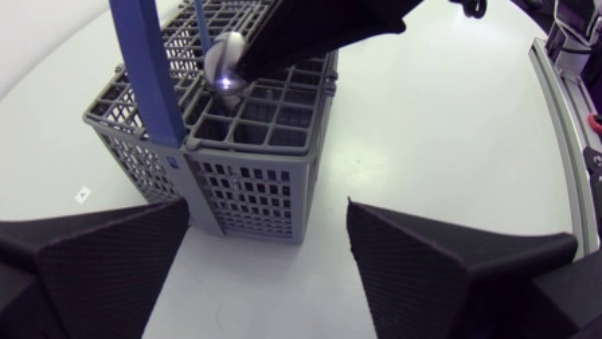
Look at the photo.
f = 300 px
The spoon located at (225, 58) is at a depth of 14.7 cm.
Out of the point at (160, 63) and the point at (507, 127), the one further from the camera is the point at (507, 127).
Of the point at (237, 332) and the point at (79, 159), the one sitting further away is the point at (79, 159).
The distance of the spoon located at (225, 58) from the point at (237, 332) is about 18.5 cm.
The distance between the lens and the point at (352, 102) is 33.3 cm.
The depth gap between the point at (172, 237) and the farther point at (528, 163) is 18.8 cm.
